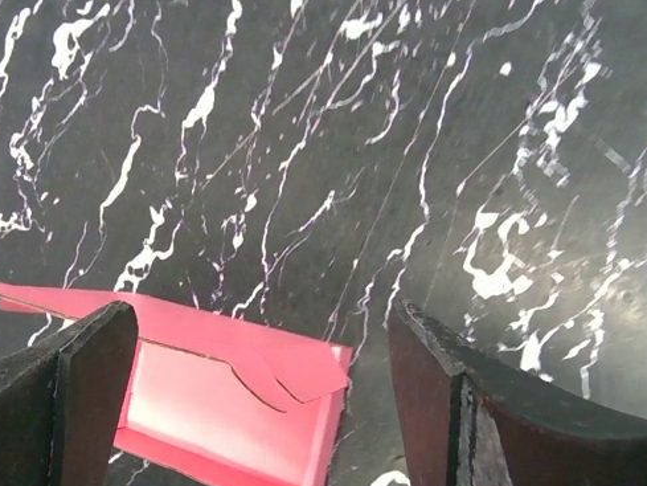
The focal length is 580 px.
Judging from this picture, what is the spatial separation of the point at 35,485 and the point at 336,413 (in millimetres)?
208

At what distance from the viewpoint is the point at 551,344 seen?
25.9 cm

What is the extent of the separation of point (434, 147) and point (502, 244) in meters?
0.06

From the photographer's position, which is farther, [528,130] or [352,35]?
[352,35]

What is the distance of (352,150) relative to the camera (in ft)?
0.99

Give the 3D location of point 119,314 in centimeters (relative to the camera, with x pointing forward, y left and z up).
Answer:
(13.1, 4.8, -1.7)

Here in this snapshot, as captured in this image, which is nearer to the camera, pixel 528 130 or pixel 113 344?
pixel 113 344

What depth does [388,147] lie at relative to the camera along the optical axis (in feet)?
0.97

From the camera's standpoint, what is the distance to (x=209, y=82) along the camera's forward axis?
13.27 inches

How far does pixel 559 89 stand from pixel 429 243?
0.303 ft

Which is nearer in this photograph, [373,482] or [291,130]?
[373,482]

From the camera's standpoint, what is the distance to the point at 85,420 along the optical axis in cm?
10.6

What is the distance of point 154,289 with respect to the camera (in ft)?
1.09

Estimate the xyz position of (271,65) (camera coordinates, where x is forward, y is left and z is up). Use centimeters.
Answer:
(32.5, 3.0, 10.1)

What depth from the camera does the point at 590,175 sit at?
0.863ft

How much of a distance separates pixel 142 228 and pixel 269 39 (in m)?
0.13

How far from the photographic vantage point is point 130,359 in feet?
0.46

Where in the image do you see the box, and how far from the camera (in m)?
(236, 420), 0.300 m
